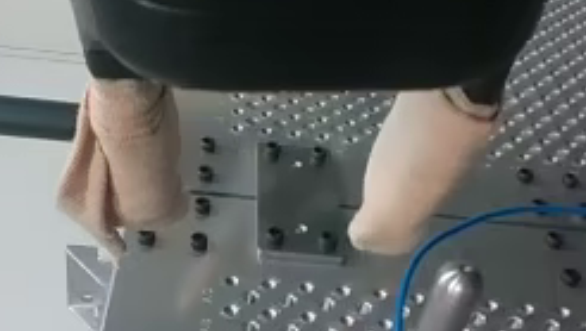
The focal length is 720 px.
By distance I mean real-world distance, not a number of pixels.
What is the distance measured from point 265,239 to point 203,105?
0.140 m

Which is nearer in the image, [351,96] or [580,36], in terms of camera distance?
[351,96]

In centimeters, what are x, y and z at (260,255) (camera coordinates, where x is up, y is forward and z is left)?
(-5.0, 40.2, 1.8)

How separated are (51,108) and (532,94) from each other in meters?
0.373

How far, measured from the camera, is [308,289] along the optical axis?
1.293 ft

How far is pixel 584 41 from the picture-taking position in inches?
26.53

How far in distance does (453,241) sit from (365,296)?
0.076 meters

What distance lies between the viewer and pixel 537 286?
1.376 feet

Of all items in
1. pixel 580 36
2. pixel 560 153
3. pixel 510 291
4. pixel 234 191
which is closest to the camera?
pixel 510 291

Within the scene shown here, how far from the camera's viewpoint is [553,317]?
40.3cm

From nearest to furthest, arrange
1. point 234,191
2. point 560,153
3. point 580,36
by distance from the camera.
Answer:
point 234,191
point 560,153
point 580,36

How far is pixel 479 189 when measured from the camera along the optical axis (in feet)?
1.581

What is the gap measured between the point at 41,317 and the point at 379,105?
870 millimetres

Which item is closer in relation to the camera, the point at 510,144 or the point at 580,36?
the point at 510,144

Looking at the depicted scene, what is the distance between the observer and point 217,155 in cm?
46.7

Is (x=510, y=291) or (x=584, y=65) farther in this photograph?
(x=584, y=65)

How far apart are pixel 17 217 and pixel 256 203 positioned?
105.3 centimetres

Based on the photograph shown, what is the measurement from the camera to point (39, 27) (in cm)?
162.5

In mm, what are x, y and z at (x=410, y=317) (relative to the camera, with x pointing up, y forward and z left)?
(-80, 387, -62)

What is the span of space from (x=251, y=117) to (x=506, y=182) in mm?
176

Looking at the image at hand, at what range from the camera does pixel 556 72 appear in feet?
2.037

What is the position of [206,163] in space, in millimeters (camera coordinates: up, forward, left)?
(2, 459, 56)

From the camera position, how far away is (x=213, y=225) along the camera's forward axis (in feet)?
1.371
